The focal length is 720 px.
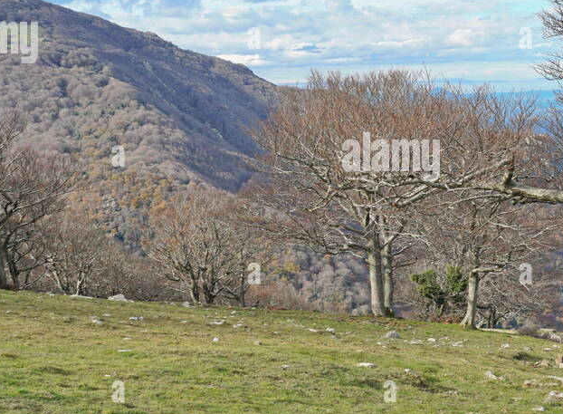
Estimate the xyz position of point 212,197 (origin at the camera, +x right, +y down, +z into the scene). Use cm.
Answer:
(-581, -87, 6433)

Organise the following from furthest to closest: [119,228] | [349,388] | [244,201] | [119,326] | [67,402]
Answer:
[119,228] → [244,201] → [119,326] → [349,388] → [67,402]

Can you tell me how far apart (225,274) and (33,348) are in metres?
30.1

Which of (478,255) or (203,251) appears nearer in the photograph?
(478,255)

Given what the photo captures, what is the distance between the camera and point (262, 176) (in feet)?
168

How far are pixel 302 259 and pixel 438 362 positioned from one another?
185ft

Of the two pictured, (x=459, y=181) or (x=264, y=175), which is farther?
(x=264, y=175)

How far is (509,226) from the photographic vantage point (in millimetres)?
15729

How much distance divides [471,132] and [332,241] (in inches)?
742

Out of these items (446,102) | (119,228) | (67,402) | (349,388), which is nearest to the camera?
(67,402)

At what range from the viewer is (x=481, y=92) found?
3873 centimetres

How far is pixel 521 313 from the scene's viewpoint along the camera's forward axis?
48.4 metres

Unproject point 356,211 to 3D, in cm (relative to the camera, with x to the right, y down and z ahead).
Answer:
(366, 22, 3514)

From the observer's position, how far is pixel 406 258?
46.4m

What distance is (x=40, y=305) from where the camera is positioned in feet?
95.0

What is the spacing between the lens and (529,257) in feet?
131

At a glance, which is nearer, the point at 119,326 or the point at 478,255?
the point at 119,326

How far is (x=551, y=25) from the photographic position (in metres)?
16.1

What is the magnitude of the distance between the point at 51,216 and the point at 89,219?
12.7 metres

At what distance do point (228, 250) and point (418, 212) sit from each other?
2309cm

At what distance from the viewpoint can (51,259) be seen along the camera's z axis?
56.8 meters

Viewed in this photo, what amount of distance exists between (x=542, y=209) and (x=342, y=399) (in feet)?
99.5

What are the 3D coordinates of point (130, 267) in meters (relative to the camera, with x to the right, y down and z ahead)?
(-12.15, 4.98, 62.26)
